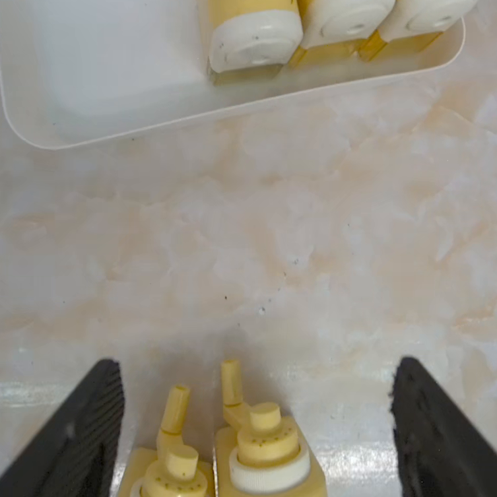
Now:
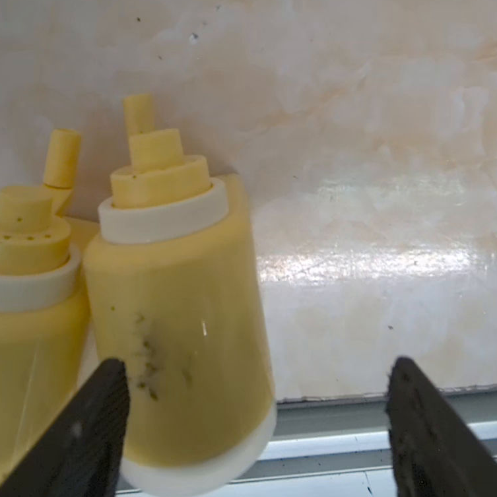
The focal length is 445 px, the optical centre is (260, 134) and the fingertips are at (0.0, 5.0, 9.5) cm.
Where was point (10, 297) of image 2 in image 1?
out of view
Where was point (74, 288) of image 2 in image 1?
out of view
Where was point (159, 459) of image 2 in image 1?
out of view
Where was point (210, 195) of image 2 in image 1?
[302, 454]
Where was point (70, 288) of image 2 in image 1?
out of view
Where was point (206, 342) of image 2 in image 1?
out of view
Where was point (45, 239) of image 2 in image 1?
[199, 488]
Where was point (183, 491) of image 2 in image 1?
out of view
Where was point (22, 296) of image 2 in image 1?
out of view
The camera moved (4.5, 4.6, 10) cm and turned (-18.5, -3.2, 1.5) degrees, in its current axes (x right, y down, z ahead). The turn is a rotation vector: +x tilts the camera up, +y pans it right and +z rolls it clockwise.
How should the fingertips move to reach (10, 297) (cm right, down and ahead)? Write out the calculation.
Match in image 1: out of view, so can't triangulate
Depth by eye ~ 10.9 cm
Right of the camera ~ -6.1 cm
Down from the camera ~ 3.8 cm
From the fingertips = (right, down, depth) - fingertips = (-6.1, 3.8, 10.9) - (0.0, 5.0, 9.5) = (-6.1, -1.2, 1.4) cm
Would the fingertips close on that exact spot? no
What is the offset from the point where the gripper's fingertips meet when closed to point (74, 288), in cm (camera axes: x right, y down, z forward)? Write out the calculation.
Match in image 1: out of view, so can't triangulate
Depth by eye ~ 12.2 cm
Right of the camera ~ -5.1 cm
Down from the camera ~ 4.0 cm
From the fingertips = (right, down, depth) - fingertips = (-5.1, 4.0, 12.2) - (0.0, 5.0, 9.5) = (-5.1, -1.0, 2.7) cm
Would the fingertips close on that exact spot? no
